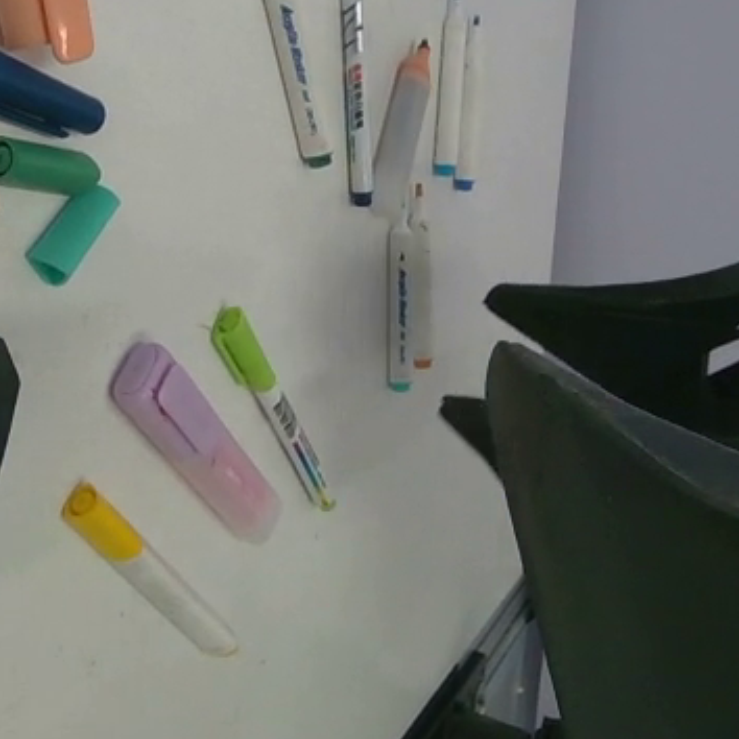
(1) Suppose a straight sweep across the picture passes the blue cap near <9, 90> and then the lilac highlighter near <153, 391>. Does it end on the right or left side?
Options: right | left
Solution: right
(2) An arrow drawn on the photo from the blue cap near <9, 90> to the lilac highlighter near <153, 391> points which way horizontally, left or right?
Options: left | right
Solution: right
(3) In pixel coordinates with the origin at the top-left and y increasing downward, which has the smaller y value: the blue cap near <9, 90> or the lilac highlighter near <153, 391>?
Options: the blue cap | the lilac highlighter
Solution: the blue cap
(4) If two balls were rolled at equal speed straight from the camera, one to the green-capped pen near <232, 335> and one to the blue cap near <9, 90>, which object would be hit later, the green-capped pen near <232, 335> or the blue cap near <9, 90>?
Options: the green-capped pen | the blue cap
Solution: the green-capped pen
